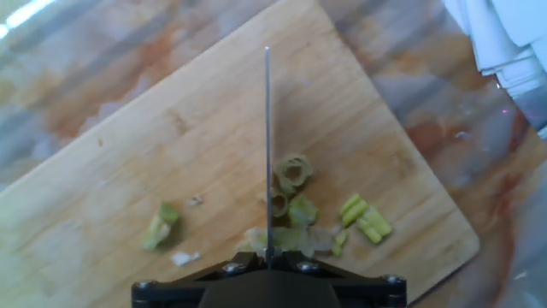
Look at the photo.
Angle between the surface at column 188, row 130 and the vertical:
90 degrees
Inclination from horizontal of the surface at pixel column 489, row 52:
7 degrees
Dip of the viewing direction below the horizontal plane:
86 degrees
